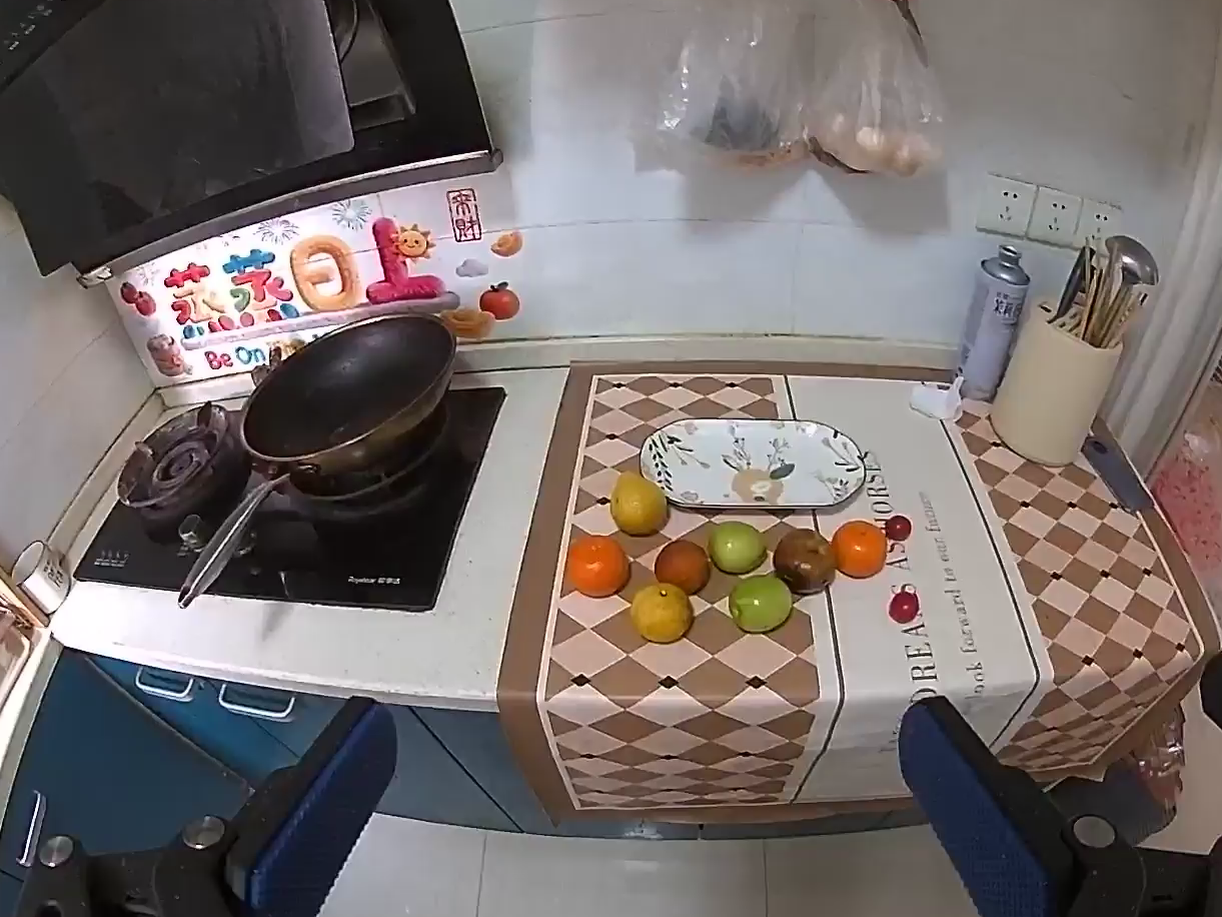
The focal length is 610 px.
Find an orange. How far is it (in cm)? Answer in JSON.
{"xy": [598, 566], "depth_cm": 62.4}
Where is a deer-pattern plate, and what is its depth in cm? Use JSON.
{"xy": [704, 462], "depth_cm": 76.4}
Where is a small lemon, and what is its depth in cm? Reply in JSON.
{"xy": [660, 611], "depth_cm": 58.0}
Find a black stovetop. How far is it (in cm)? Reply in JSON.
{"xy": [381, 561], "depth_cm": 68.1}
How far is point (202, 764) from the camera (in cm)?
96.9
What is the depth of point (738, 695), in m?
0.56
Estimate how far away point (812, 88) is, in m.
0.58
